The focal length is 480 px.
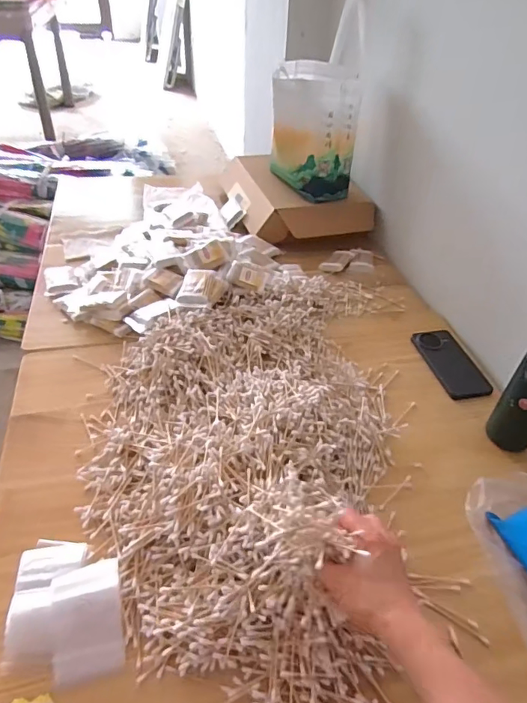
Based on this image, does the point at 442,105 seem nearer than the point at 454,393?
No

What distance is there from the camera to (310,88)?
93.9 centimetres

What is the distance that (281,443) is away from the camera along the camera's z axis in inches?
22.99

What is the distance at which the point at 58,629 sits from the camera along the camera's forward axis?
1.564ft

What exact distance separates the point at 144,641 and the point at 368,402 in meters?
0.419

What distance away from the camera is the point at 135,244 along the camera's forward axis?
935mm

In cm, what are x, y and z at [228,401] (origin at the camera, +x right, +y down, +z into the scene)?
(-4.6, 6.6, 64.3)

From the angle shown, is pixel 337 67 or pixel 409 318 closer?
pixel 409 318

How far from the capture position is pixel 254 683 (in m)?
0.459

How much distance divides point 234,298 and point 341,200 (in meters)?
0.414

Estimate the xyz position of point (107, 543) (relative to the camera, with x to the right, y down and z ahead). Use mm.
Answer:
(-177, 218, 547)

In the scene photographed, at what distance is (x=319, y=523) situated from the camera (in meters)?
0.441

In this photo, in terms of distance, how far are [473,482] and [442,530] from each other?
8.1 cm

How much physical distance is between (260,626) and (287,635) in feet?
0.092

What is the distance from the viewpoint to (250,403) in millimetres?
628

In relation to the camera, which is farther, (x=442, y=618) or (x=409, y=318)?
(x=409, y=318)

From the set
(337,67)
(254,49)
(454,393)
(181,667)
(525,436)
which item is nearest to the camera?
(181,667)

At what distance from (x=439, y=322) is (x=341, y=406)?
291 mm

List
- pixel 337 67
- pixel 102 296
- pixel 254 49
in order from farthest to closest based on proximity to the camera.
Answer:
pixel 254 49
pixel 337 67
pixel 102 296

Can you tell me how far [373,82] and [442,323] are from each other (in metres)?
0.536

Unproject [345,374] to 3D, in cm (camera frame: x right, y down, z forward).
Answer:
(12.7, 3.5, 74.8)

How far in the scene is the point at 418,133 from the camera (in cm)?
92.5

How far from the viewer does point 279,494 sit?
511mm
